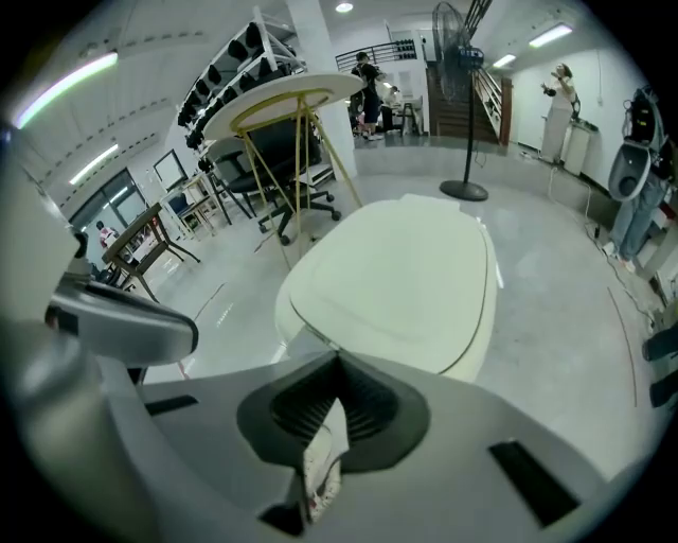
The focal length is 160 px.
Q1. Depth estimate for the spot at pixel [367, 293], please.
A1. I'd estimate 145 mm.

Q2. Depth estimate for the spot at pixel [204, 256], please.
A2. I'd estimate 1250 mm.

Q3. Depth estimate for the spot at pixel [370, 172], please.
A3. I'd estimate 1644 mm.

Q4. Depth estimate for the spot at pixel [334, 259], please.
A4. I'd estimate 180 mm.

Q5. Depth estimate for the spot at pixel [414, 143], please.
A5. I'd estimate 1431 mm.

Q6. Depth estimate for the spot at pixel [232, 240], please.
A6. I'd estimate 1294 mm.

